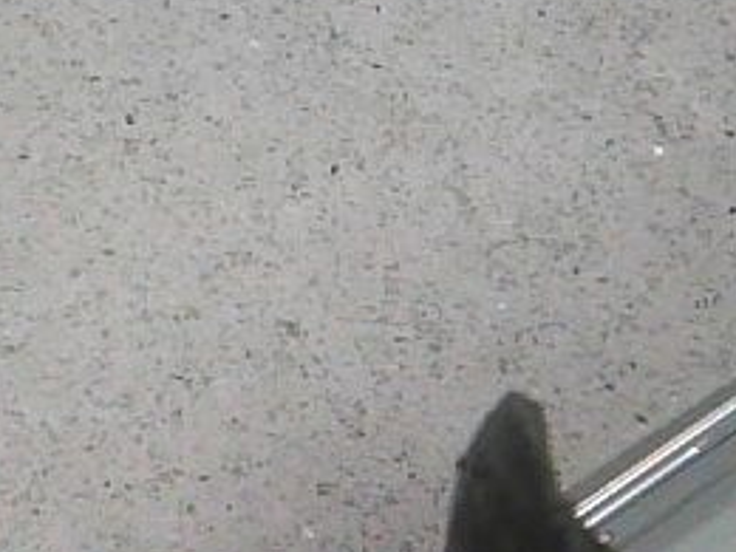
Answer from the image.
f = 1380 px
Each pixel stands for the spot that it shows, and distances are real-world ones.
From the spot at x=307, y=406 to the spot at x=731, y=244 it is 0.13 m.
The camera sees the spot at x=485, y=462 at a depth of 0.12 m.
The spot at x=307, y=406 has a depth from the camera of 0.37 m.
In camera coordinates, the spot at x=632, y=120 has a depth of 0.42 m.
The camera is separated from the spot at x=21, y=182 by 0.39 m.
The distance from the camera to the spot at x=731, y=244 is 0.41 m.
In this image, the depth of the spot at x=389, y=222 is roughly 0.40 m.
